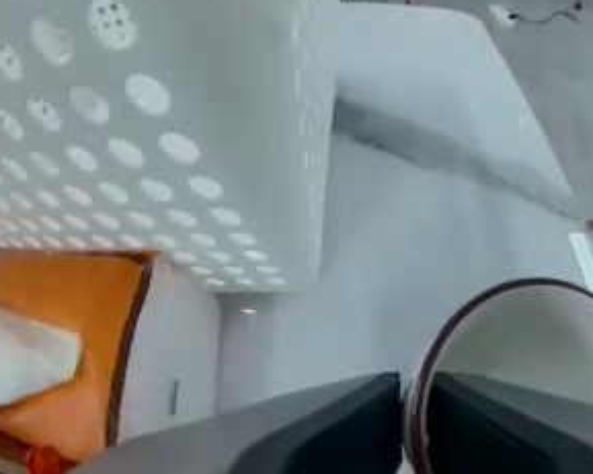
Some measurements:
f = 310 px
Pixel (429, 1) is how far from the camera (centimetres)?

139.5cm.

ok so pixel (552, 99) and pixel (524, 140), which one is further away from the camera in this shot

Pixel (552, 99).

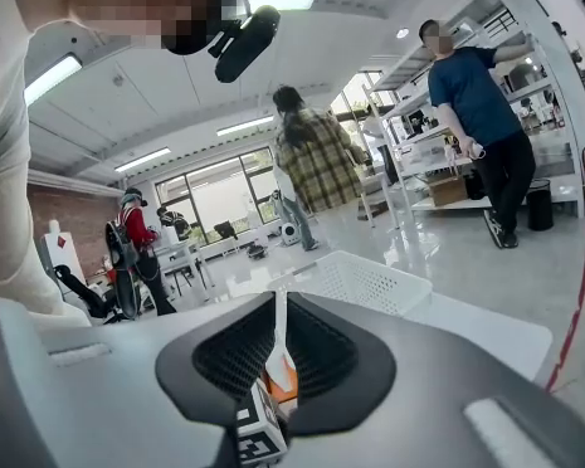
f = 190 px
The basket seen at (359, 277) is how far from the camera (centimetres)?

52.2cm.

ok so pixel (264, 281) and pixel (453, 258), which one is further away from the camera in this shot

Pixel (264, 281).

